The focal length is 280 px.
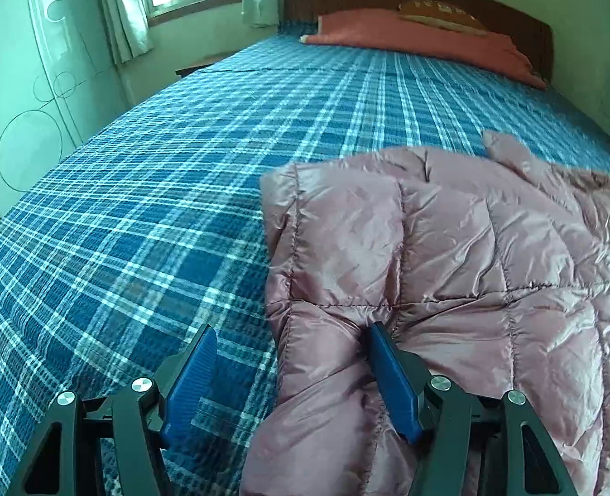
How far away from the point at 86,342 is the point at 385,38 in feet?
3.708

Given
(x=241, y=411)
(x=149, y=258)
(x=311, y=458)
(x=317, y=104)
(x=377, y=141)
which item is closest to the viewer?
(x=311, y=458)

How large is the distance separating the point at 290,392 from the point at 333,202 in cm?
8.4

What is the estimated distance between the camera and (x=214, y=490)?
7.5 cm

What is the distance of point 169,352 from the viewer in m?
0.115

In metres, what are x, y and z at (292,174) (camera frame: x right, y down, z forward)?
(-0.006, -0.039, 0.145)

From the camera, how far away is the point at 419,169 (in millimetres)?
167

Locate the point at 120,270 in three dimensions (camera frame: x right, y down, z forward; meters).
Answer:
(-0.116, 0.013, 0.149)

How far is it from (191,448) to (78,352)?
8.6cm

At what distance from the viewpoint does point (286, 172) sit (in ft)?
0.478

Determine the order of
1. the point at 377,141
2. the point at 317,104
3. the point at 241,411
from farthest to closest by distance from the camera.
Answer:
the point at 317,104, the point at 377,141, the point at 241,411

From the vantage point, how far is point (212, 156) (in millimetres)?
245

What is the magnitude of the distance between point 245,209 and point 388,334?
0.126 metres

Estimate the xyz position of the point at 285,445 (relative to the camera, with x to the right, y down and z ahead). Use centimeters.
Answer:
(-0.5, 6.1, 7.1)

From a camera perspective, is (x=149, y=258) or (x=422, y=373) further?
(x=149, y=258)

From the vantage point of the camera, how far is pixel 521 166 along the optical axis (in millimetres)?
174

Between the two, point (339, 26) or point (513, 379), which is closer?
point (513, 379)

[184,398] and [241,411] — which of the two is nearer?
[184,398]

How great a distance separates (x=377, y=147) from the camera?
0.246 metres

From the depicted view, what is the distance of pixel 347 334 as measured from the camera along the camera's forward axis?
10.2 cm

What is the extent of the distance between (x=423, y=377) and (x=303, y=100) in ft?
1.193

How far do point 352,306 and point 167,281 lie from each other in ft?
0.337

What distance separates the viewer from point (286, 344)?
0.099 meters
